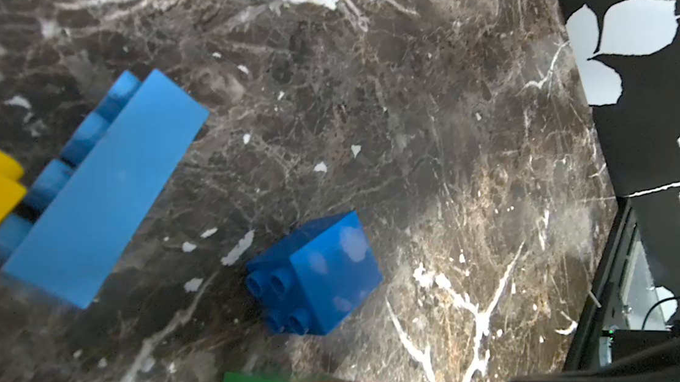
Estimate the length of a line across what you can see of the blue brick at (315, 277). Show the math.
Physical span: about 4.8 cm
Opposite edges: (264, 305), (371, 249)
Span in pixels = sqrt((371 - 264)^2 + (305 - 249)^2) = 121 px
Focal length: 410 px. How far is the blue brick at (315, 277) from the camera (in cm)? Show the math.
Distance = focal length * physical span / span in pixels = 410 * 4.8 / 121 = 16.3 cm
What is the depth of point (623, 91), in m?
0.607
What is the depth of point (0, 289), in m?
0.114
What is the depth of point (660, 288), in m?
0.695
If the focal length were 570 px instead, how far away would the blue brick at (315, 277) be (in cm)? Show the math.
Distance = focal length * physical span / span in pixels = 570 * 4.8 / 121 = 22.6 cm
